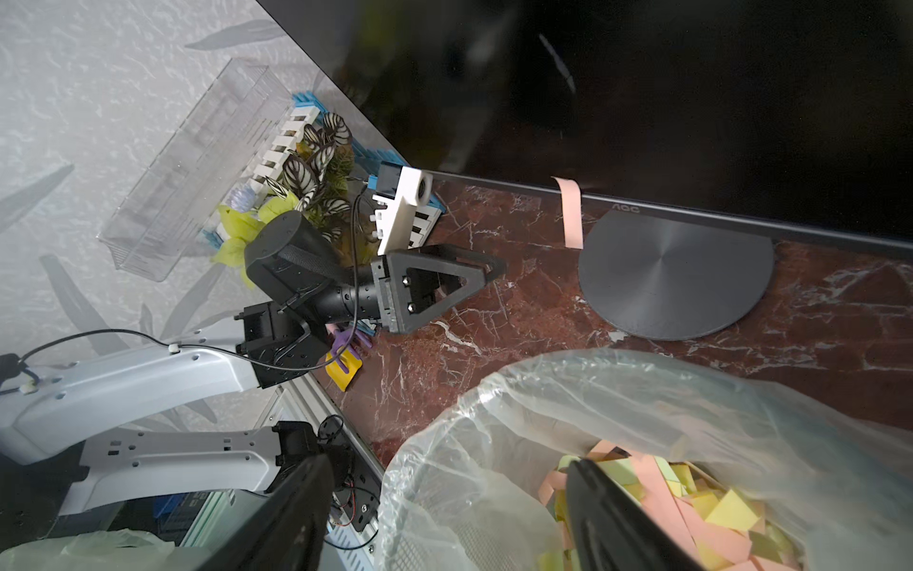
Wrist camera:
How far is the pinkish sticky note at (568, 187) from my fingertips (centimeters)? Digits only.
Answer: 27.1
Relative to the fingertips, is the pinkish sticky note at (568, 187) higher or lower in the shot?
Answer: higher
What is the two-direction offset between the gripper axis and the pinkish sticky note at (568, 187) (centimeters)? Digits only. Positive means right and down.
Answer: [11.2, -3.3]
